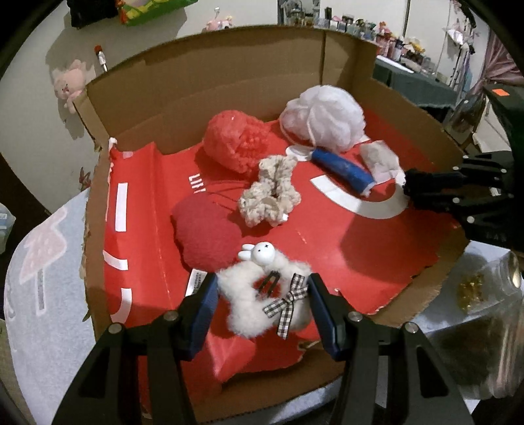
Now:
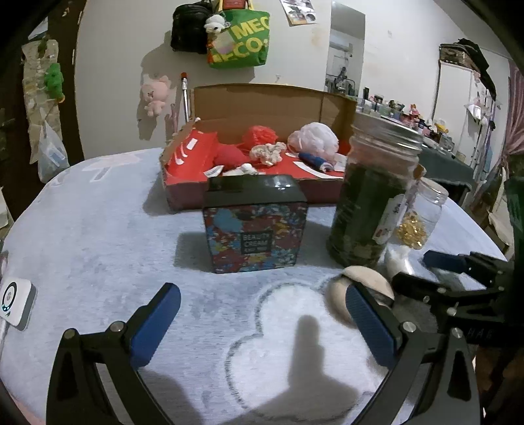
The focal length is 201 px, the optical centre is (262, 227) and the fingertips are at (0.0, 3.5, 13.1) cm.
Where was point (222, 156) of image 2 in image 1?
[192, 238]
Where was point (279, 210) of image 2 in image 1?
out of view
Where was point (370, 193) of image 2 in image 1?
out of view
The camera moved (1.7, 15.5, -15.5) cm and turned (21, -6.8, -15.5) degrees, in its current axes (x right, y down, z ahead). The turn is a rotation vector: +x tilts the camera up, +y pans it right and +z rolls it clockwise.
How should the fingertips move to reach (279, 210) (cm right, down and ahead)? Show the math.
Same point in image 1: out of view, so can't triangulate
Depth ≈ 12.5 cm
Right of the camera = (x - centre x) × depth / focal length = (279 - 262) × 12.5 / 201 = 1.1 cm
Down from the camera = (y - centre y) × depth / focal length = (210 - 227) × 12.5 / 201 = -1.1 cm
From the fingertips = (right, down, depth) - fingertips = (1.1, -1.1, 12.5) - (0.0, 3.5, 13.1) = (1.1, -4.6, -0.6) cm
If I closed now, would that point be between the fingertips? no
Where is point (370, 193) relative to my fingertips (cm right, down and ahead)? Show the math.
Same point in image 1: out of view, so can't triangulate
Depth ≈ 12.7 cm
Right of the camera ≈ 7.6 cm
Down from the camera ≈ -2.4 cm
From the fingertips = (right, down, depth) - fingertips = (7.6, -2.4, 12.7) - (0.0, 3.5, 13.1) = (7.6, -5.9, -0.4) cm
If I closed now, would that point be between the fingertips? no
